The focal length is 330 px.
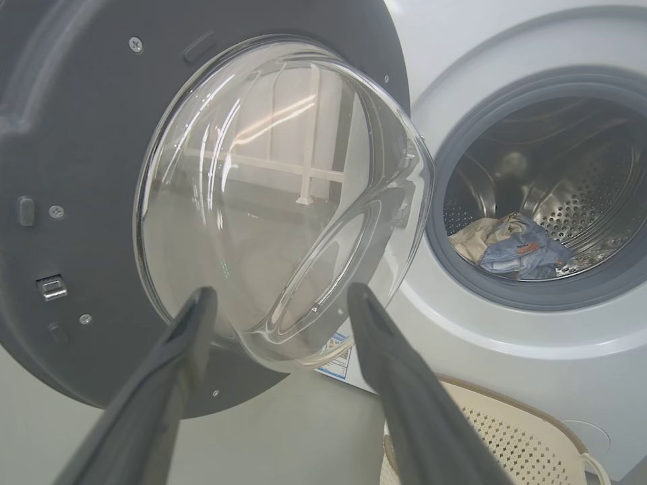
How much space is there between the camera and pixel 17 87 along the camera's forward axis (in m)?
0.126

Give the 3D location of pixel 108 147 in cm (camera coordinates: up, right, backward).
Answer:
(5.0, -11.2, -15.8)

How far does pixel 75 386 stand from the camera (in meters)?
0.184

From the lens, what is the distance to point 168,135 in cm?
18.2

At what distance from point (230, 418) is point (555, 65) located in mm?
715

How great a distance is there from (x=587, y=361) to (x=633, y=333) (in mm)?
69

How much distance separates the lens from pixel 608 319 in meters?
0.479

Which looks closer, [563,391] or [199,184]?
[199,184]

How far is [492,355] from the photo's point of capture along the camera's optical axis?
540 millimetres

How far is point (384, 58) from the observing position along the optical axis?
0.315 meters

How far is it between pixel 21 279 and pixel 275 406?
0.575m

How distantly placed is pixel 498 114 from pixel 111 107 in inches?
16.79

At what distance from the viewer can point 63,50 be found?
0.426ft

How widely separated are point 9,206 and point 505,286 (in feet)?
1.949

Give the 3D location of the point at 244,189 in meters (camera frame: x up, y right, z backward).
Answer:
(0.036, -0.054, -0.219)

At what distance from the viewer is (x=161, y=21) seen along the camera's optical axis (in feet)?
0.521

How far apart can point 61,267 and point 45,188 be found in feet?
0.137

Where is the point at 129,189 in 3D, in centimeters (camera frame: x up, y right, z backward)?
(3.0, -11.0, -17.4)

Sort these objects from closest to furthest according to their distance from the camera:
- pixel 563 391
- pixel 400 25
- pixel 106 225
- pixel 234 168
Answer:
pixel 106 225
pixel 234 168
pixel 400 25
pixel 563 391

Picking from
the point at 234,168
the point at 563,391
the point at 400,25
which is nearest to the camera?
the point at 234,168

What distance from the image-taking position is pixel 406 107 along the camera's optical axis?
1.217ft

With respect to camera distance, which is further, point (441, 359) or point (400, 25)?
point (441, 359)

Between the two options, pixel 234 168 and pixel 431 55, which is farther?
pixel 431 55
